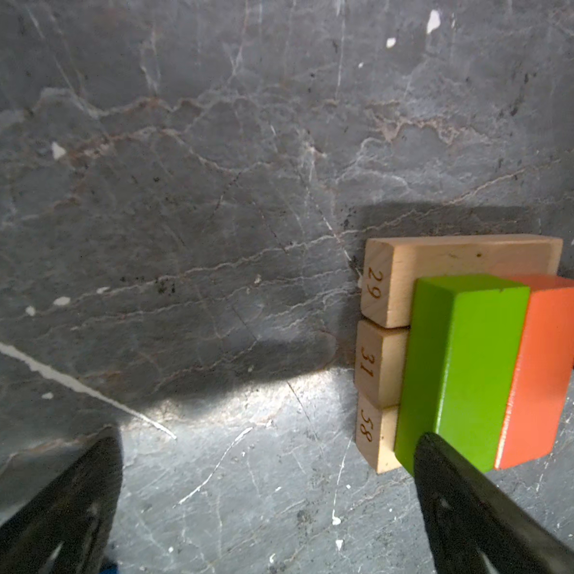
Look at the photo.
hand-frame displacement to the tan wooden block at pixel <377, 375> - Right 0.04 meters, then up 0.01 meters, then forward 0.02 meters
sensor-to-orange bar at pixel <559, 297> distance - 0.10 meters
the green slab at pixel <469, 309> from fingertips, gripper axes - Right 0.06 meters, then up 0.04 meters, then forward 0.01 meters
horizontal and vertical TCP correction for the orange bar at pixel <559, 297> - Right 0.09 meters, then up 0.04 meters
